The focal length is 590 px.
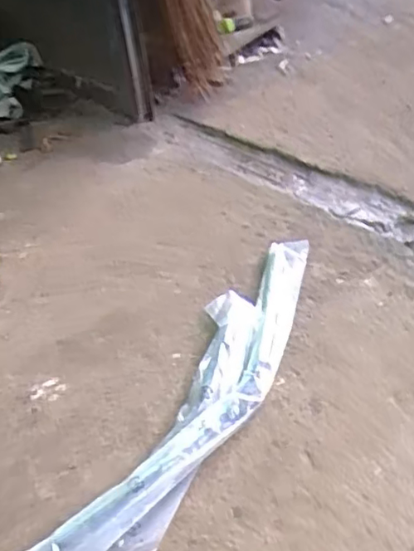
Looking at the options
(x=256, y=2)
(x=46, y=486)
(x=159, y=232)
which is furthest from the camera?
(x=256, y=2)

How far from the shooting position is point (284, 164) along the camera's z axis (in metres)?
1.102

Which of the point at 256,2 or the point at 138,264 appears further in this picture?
the point at 256,2

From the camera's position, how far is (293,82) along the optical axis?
132.6 cm

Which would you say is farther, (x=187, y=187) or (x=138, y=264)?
(x=187, y=187)

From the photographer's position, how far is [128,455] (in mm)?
661

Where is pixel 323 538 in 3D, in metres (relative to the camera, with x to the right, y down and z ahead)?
(0.115, 0.259, 0.573)

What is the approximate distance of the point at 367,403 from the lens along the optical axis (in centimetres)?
68.4

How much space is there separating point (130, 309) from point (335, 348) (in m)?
0.299

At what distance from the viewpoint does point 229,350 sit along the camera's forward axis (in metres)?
0.740

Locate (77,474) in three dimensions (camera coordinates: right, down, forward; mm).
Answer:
(-143, 220, 650)

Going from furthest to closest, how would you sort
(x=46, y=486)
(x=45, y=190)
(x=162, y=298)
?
(x=45, y=190)
(x=162, y=298)
(x=46, y=486)

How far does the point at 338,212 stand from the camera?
0.978 m

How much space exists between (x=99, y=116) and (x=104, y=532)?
3.019 feet

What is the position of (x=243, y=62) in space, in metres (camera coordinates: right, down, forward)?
(0.085, -0.491, 1.383)

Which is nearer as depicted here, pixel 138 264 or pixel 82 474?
pixel 82 474

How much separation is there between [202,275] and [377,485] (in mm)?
391

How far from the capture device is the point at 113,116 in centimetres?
125.5

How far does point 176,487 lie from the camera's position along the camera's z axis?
605mm

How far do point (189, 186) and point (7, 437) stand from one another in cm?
54.3

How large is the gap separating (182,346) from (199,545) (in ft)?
0.884

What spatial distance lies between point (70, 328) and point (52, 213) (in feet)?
0.921

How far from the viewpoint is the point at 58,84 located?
4.040ft
